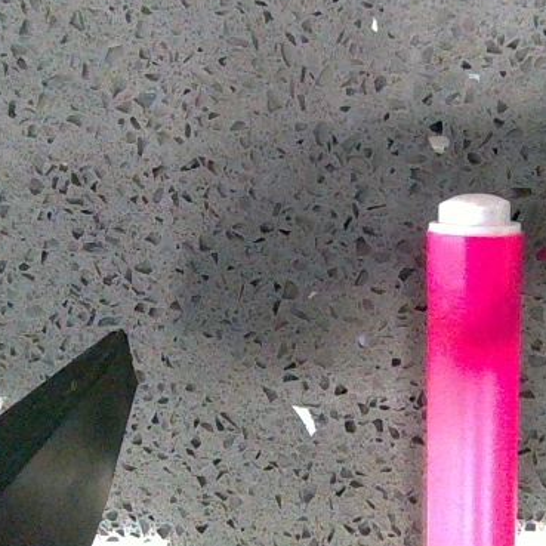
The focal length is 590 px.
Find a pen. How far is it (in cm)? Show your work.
Location: (475, 378)
Edges: (426, 380), (520, 381)
Size in the image = √((520 − 426)² + (381 − 380)²) = 94 px
True size ≈ 1.5 cm
Depth = focal length × true size ÷ size in the image = 590 × 1.5 ÷ 94 = 9.4 cm
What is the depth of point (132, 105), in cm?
10.8
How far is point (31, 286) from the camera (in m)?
0.113
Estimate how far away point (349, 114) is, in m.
0.103
